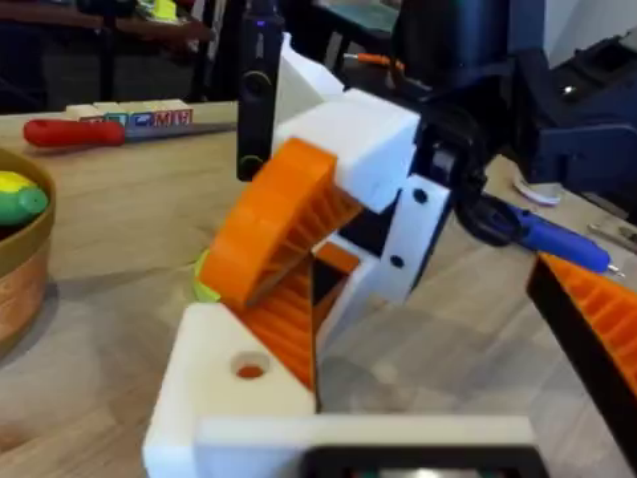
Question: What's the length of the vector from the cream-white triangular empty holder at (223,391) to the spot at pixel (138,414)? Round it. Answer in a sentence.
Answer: My estimate is 23 centimetres.

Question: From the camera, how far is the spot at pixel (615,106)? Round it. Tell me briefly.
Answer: About 24 centimetres.

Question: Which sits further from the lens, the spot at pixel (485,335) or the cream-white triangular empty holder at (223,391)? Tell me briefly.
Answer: the spot at pixel (485,335)

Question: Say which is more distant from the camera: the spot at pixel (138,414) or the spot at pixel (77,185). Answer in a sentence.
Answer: The spot at pixel (77,185) is deeper.

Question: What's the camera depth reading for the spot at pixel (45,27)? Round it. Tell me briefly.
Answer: 128 centimetres or so.

